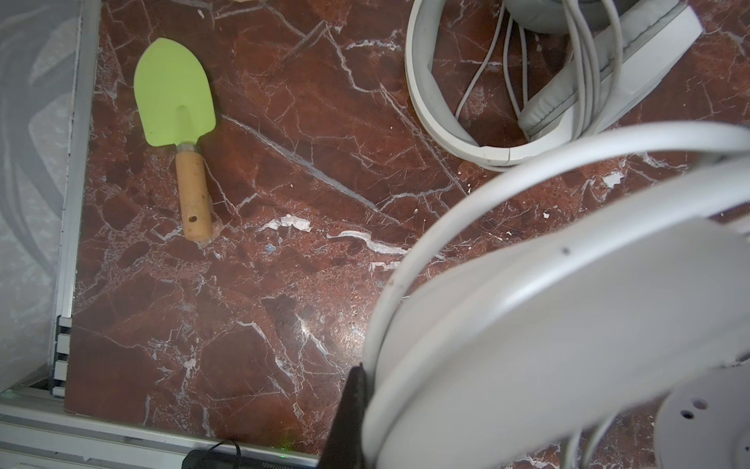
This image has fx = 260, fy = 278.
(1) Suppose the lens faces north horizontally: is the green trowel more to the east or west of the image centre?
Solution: west
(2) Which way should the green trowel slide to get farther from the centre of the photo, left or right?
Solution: left
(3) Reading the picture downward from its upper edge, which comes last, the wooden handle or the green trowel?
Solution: the wooden handle
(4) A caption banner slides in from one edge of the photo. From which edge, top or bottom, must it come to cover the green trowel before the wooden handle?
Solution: top
